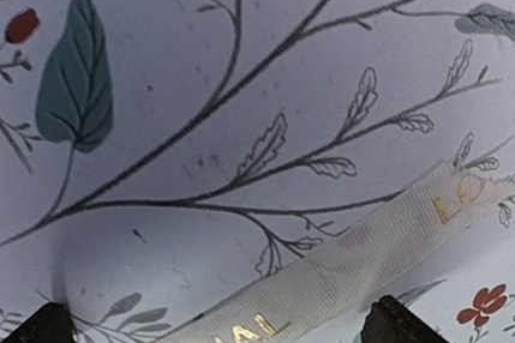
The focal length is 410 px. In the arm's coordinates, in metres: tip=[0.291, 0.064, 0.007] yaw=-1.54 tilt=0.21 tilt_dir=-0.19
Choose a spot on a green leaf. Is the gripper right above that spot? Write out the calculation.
Green leaf: at (73, 106)
Where the gripper would land: (218, 320)
Error right in the image ≈ -0.028 m
Error up in the image ≈ 0.057 m
Image right, in the arm's axes = (cos(yaw), sin(yaw)) = (cos(-1.54), sin(-1.54)) = (0.031, -1.000)
Image up, in the arm's axes = (-sin(yaw), cos(yaw)) = (1.000, 0.031)
Move = error right · image right + error up · image up = -0.028 · (0.031, -1.000) + 0.057 · (1.000, 0.031) = (0.056, 0.030) m
Target = tip + move = (0.291, 0.064) + (0.056, 0.030) = (0.347, 0.094) m
Length of the move = √(0.056² + 0.030²) = 0.064 m
Lined up (within 0.02 m)? 0.064 ≥ 0.02, so no
